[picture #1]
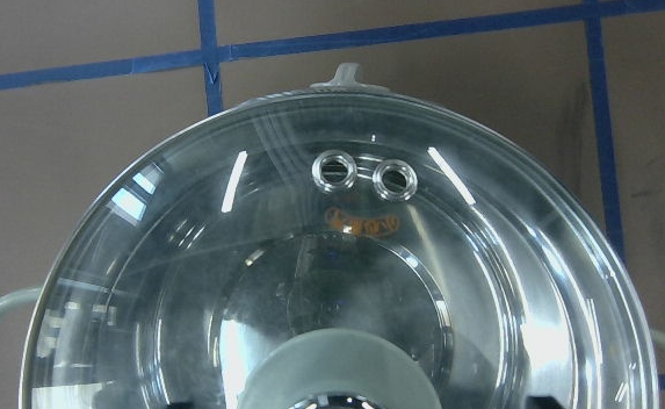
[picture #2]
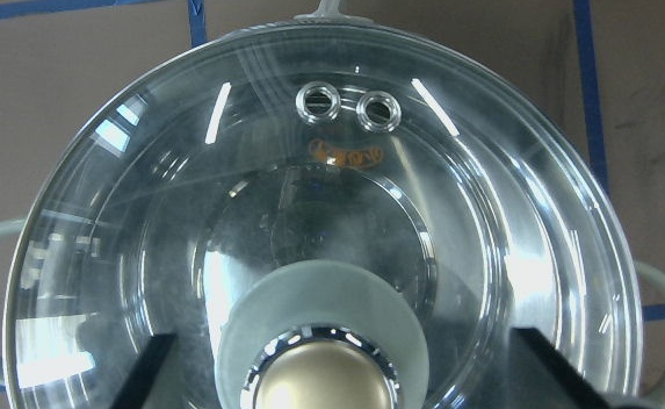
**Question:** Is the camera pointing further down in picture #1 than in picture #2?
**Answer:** no

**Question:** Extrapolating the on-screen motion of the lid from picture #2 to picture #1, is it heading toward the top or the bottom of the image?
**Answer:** the bottom

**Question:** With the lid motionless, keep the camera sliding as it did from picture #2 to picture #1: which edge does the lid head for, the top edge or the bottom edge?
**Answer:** the bottom edge

